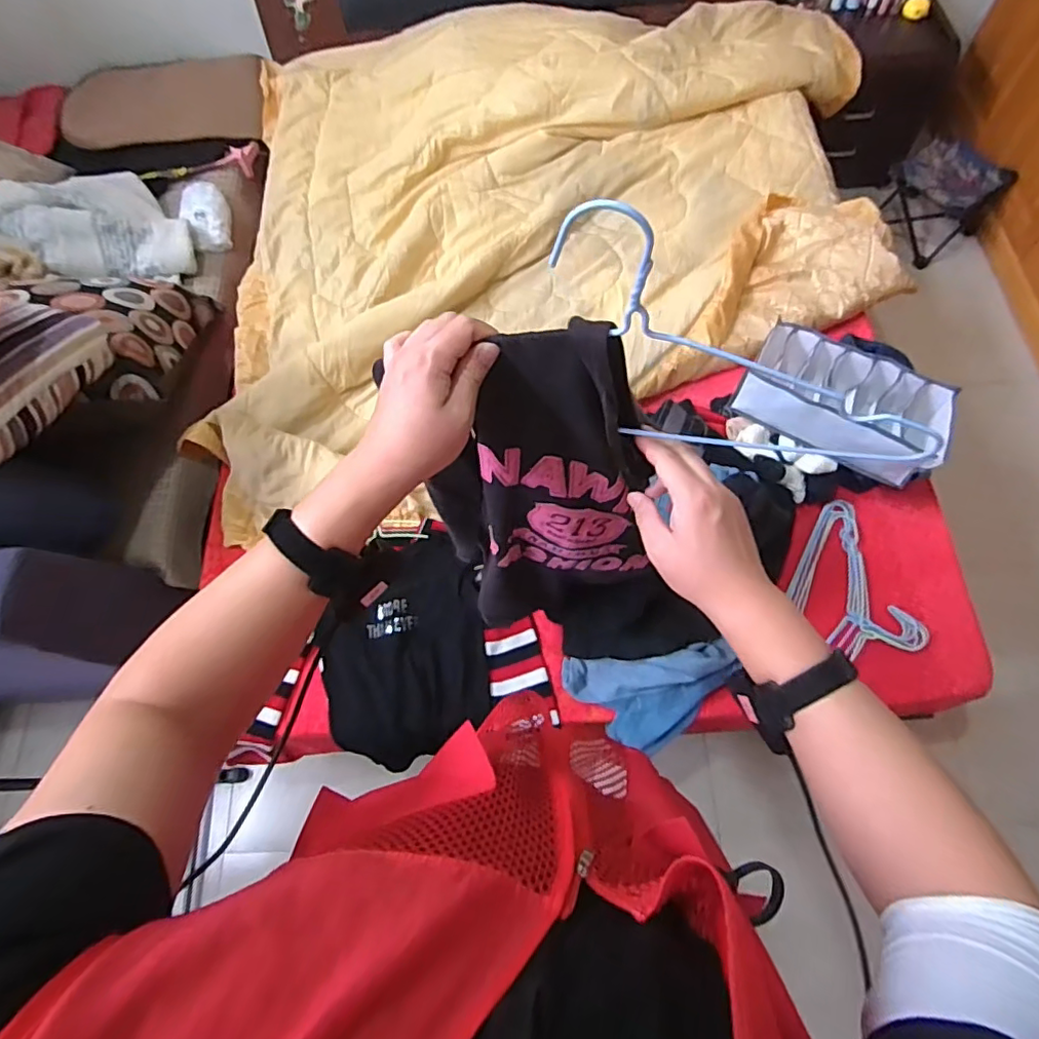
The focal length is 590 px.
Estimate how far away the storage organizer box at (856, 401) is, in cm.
112.3
